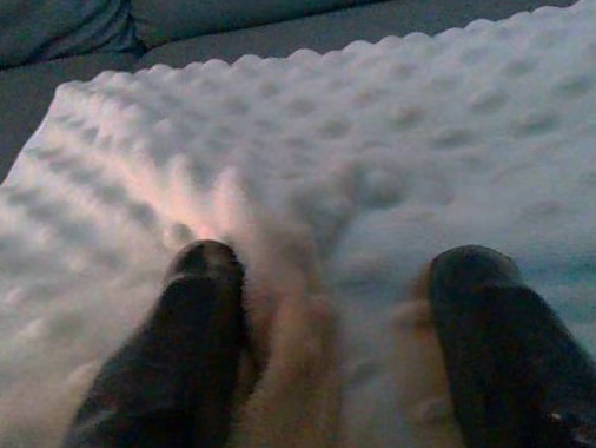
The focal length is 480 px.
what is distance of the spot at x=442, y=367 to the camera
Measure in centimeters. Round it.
Approximately 8 cm.
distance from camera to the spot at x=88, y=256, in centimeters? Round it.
Estimated at 12 cm.
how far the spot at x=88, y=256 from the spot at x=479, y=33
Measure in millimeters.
154 mm or so.
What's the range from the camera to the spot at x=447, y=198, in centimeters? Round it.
12 cm from the camera.
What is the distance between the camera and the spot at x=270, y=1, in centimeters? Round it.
The depth is 41 cm.
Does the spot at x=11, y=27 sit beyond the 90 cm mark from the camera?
No.
